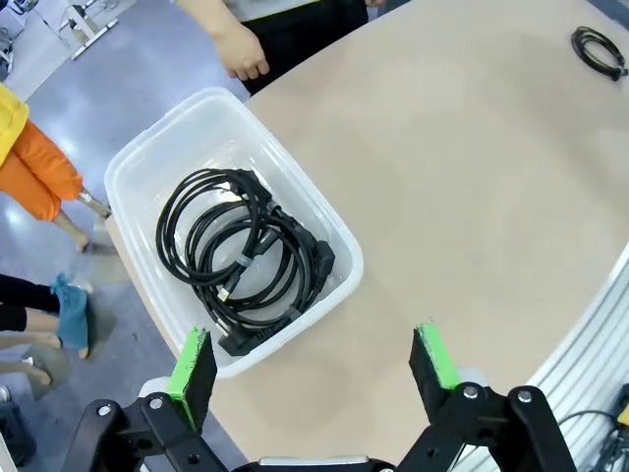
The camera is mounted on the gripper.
<question>Let me know whether the spot at pixel 162,404 is farther from the camera than 20 centimetres. Format: JSON</question>
<answer>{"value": false}</answer>
<question>The spot at pixel 543,214 to the spot at pixel 162,404, how far? [cm] Format: JSON</question>
<answer>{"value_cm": 51.3}</answer>
<question>Give the depth of the spot at pixel 262,290 relative to the camera. [cm] Format: JSON</question>
<answer>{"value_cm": 43.0}</answer>
<question>how far the spot at pixel 214,216 from the spot at pixel 251,126
[cm] Format: JSON</question>
<answer>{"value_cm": 13.3}</answer>
<question>Length of the straight line joining the spot at pixel 262,290 and the spot at pixel 222,399? [cm] Format: JSON</question>
<answer>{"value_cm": 15.6}</answer>
<question>Where along the depth axis is the spot at pixel 558,163, counting from the camera? [cm] Format: JSON</question>
<answer>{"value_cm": 45.1}</answer>
<question>Where along the depth axis is the spot at pixel 251,126, counting from the camera? [cm] Format: JSON</question>
<answer>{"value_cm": 41.6}</answer>
